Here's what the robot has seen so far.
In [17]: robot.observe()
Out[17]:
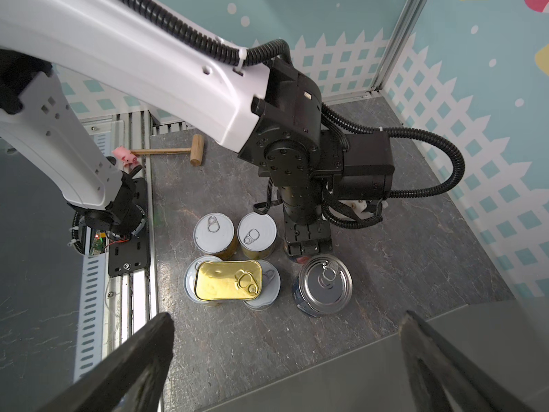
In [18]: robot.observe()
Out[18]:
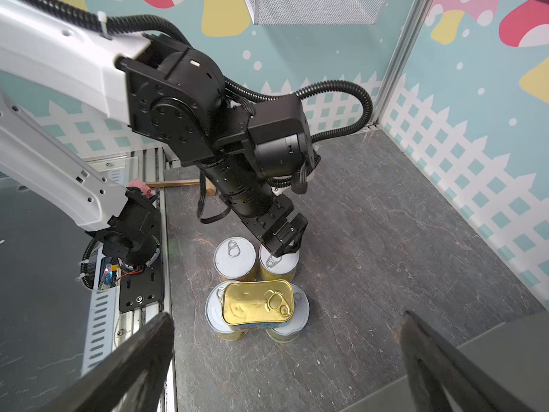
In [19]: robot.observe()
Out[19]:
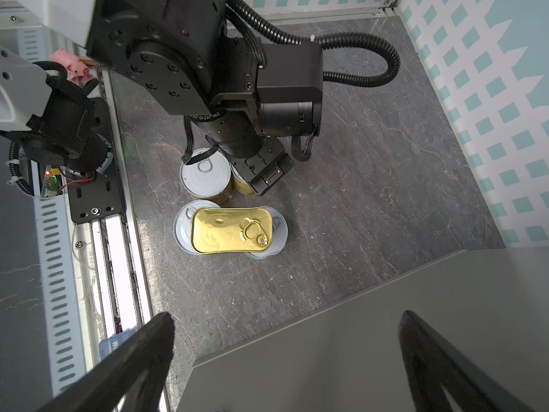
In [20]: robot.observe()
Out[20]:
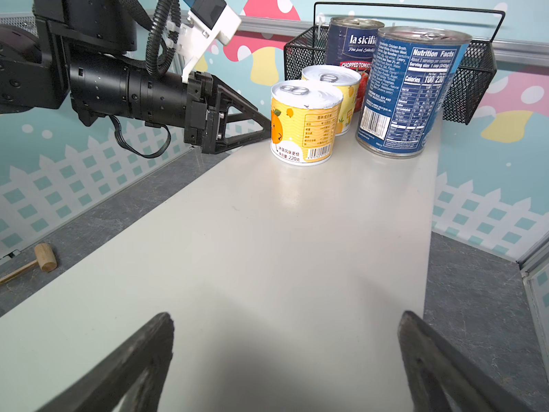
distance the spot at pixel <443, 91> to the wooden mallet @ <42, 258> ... 816mm
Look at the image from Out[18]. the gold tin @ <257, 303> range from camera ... 334mm
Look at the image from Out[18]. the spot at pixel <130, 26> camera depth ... 180mm
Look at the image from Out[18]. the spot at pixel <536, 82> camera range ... 418mm
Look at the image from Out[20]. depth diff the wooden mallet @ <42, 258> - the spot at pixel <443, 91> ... 350mm
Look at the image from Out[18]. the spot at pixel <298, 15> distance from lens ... 386mm
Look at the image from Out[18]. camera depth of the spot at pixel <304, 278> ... 469mm
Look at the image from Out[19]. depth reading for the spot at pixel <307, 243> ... 423mm
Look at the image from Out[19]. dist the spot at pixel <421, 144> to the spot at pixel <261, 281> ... 454mm
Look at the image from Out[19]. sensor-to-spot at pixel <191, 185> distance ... 355mm
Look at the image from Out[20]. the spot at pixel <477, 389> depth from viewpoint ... 57mm
